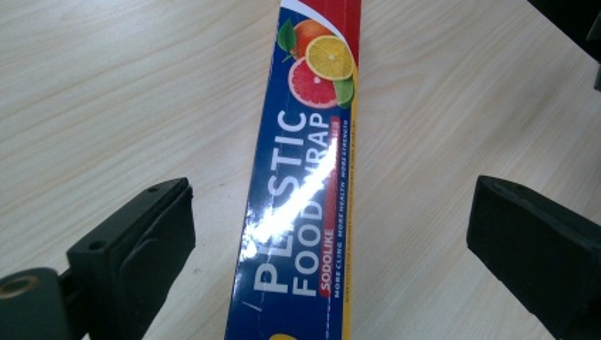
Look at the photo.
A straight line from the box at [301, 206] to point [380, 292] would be 0.09m long.
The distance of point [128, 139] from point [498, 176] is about 0.26m.
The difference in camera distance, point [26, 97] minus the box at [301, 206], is 0.04m.
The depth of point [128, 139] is 0.18m.
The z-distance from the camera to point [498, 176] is 0.24m.
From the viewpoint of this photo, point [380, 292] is 0.19m away.
